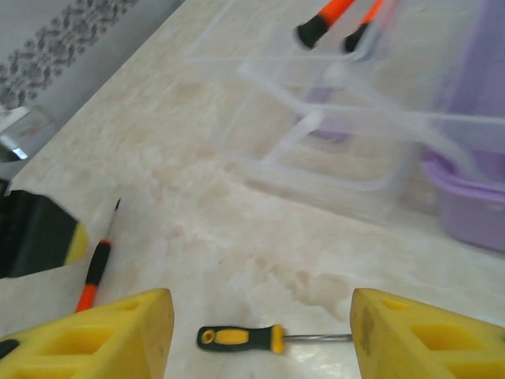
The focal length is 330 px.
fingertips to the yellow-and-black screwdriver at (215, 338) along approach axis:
0.083 metres.
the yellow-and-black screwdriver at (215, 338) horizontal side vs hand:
Left.
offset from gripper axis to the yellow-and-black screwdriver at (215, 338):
Left: 0.030 metres, then down: 0.117 metres.
